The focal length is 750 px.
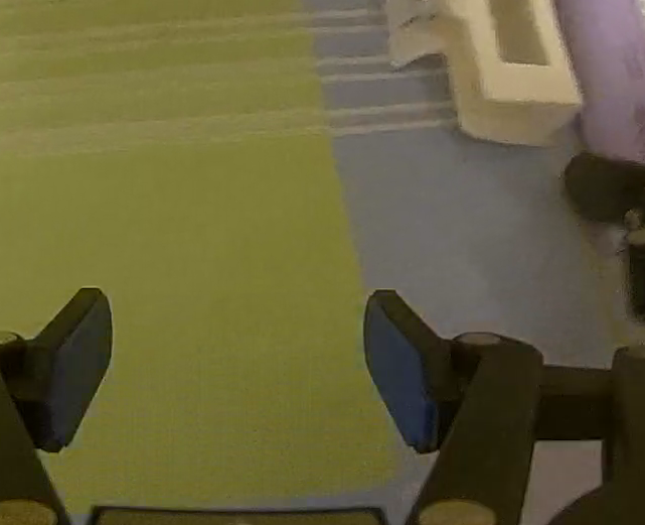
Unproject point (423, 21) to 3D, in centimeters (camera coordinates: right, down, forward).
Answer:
(3.1, -7.0, 21.3)

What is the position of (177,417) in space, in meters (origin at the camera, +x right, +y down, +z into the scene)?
(-0.035, 0.039, 0.180)

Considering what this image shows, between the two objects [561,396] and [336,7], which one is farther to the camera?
[336,7]

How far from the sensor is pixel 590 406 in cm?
9.5

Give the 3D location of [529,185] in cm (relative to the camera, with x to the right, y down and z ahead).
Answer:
(6.1, -2.1, 21.5)

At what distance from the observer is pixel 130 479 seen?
17.4cm

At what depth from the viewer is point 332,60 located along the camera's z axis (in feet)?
0.72

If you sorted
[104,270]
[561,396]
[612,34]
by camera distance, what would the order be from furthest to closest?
[612,34]
[104,270]
[561,396]

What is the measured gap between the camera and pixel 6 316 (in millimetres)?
182

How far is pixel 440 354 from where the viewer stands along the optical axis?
0.360ft

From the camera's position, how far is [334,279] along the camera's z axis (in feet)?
0.65

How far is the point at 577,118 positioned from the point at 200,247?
0.12 meters

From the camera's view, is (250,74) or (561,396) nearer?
(561,396)

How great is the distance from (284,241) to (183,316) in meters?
0.03

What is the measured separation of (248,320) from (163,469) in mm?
44

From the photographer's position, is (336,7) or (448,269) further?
(336,7)

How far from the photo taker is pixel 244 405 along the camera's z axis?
0.604 ft

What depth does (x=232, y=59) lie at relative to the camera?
0.21 metres

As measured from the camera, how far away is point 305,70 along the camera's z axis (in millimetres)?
218

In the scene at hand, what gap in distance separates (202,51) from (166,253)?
6.4 cm

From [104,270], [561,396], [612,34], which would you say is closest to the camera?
[561,396]

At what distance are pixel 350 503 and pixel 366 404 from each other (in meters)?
0.03

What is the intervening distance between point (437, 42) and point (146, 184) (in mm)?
93
